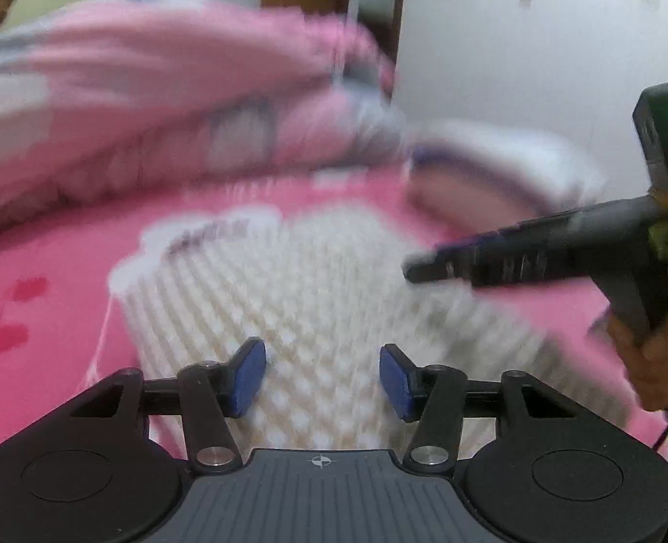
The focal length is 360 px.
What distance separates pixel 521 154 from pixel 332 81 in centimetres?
47.8

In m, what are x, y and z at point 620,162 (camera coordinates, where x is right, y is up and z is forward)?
(1.112, 0.413, 1.022)

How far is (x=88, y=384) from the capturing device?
0.204 meters

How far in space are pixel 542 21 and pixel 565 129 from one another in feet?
1.568

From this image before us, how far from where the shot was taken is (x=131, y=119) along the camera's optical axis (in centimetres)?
41.9

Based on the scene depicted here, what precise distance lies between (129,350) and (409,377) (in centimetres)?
22.8

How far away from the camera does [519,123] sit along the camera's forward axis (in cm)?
135.2

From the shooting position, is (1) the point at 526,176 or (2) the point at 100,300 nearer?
(2) the point at 100,300

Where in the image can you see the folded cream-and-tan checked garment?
(322, 287)

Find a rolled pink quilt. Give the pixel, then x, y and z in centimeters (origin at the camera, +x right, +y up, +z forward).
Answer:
(128, 107), at (-27.8, 22.4, 39.9)

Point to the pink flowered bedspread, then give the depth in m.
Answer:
(22,316), 0.249 m

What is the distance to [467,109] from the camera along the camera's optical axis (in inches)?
60.79

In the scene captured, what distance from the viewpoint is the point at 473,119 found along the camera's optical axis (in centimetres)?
154.6

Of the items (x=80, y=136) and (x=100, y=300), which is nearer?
(x=100, y=300)

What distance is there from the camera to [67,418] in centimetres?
6.2

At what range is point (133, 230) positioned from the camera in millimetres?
424

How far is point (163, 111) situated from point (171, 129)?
0.056 metres

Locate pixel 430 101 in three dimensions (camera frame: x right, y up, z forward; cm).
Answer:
(51.4, 89.2, 171.8)

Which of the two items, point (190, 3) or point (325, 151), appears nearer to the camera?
point (190, 3)

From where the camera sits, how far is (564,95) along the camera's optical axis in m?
1.121
